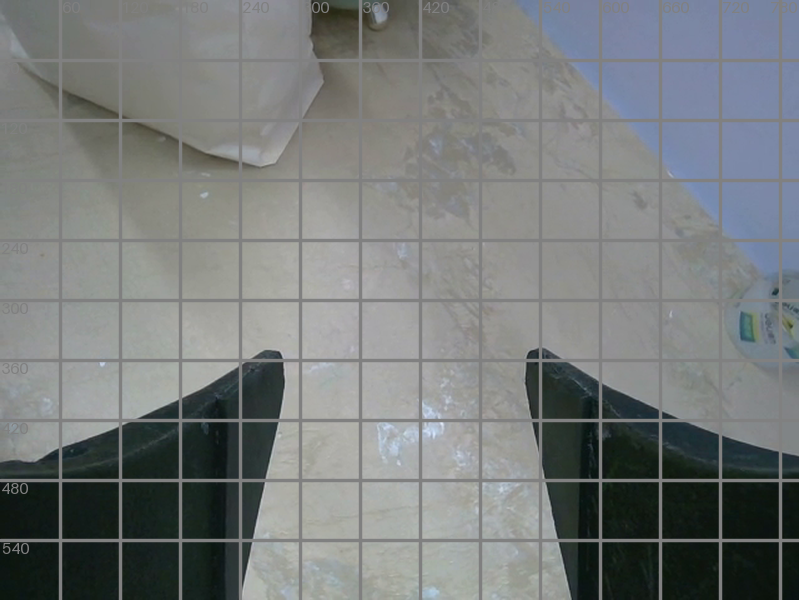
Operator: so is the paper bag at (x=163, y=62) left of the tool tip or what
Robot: yes
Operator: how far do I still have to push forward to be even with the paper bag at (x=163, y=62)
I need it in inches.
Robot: 10.3 inches
